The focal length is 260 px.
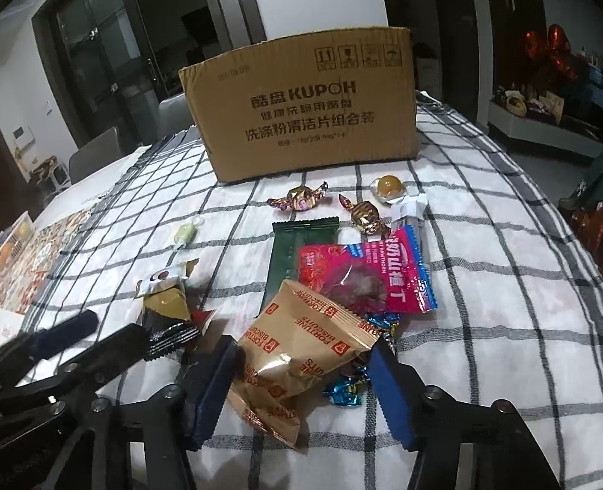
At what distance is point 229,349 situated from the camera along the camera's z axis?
10.4 centimetres

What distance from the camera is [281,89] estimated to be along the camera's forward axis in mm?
229

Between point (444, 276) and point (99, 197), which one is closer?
point (444, 276)

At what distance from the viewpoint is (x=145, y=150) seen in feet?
2.060

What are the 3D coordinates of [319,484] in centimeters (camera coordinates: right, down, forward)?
(0.9, 11.7, 8.9)

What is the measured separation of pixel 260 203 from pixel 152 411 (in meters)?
0.229

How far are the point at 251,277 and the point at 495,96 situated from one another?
2548mm

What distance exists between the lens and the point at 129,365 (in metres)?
0.098

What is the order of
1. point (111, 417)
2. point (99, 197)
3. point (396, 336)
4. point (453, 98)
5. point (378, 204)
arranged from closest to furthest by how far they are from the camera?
point (111, 417), point (396, 336), point (378, 204), point (99, 197), point (453, 98)

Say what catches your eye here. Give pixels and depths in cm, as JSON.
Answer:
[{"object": "blue foil candy", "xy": [346, 387], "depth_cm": 11.7}, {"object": "cardboard box", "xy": [301, 102], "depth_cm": 23.8}, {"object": "pink hawthorn packet", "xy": [378, 269], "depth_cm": 14.2}, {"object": "dark green bar", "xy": [292, 251], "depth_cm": 19.4}]

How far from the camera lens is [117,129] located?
68.1 centimetres

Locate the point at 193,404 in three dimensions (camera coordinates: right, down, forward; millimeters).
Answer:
(-34, 49, 67)

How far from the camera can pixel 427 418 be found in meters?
0.059

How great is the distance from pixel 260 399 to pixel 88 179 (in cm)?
98.9

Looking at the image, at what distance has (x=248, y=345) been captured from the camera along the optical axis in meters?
0.118

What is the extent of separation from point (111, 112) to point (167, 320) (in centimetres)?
202.1

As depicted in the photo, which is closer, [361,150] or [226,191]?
[361,150]

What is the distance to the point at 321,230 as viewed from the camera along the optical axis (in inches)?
8.14
